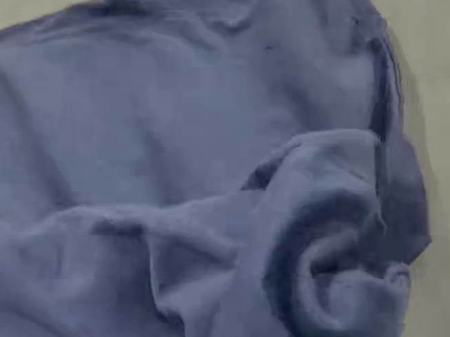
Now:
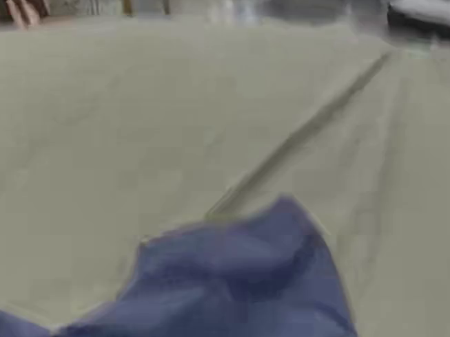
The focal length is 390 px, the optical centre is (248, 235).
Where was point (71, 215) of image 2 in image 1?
out of view
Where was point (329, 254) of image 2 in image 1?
out of view
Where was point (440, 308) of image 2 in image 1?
out of view
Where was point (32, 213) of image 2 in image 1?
out of view
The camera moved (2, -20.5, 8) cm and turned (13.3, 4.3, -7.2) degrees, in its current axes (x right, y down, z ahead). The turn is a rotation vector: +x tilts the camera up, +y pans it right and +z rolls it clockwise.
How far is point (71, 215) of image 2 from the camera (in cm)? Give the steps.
Same point in image 1: out of view, so can't triangulate
Estimated depth: about 30.8 cm
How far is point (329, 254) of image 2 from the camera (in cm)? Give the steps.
Same point in image 1: out of view, so can't triangulate
Estimated depth: about 27.8 cm
